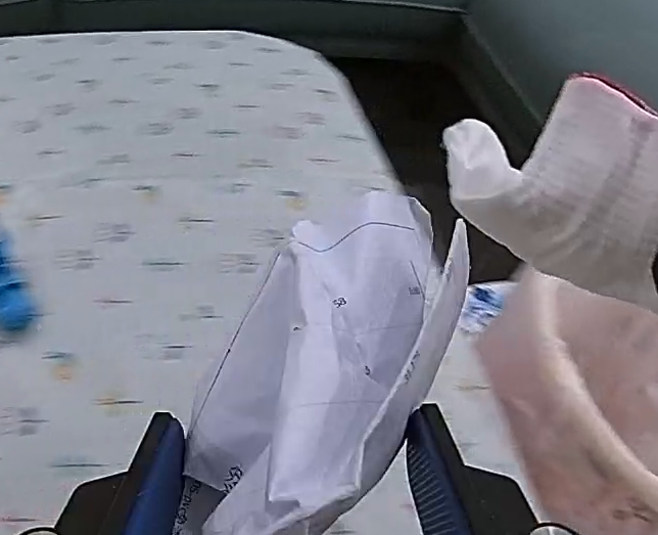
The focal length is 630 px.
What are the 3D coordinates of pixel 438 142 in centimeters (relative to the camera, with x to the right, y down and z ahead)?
(22.9, -25.7, 127.2)

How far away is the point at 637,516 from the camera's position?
1.063 ft

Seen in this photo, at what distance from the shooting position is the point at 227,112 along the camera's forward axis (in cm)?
47.2

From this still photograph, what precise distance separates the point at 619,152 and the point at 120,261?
11.20 inches

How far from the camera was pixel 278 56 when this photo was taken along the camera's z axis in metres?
0.542

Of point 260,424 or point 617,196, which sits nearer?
point 260,424

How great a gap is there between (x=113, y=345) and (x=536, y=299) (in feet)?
0.824

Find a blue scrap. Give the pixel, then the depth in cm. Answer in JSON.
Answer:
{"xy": [4, 287], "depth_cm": 31.0}

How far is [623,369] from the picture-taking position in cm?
53.0

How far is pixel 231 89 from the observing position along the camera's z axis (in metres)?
0.493

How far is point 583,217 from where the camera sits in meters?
0.170

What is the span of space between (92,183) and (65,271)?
7.6 cm

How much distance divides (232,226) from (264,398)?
0.942ft

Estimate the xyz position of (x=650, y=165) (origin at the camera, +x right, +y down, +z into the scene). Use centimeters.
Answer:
(9.1, -2.8, 16.0)

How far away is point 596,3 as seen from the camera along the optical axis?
0.948 meters

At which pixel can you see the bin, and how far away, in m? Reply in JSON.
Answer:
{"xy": [648, 436], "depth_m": 0.512}

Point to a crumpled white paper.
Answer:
(331,374)

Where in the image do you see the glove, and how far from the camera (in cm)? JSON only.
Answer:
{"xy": [607, 190], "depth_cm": 16.6}

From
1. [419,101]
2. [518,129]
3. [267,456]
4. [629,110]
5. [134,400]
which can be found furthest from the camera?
[419,101]

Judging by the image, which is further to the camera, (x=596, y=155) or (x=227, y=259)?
(x=227, y=259)

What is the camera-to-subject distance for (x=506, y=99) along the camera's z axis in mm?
944
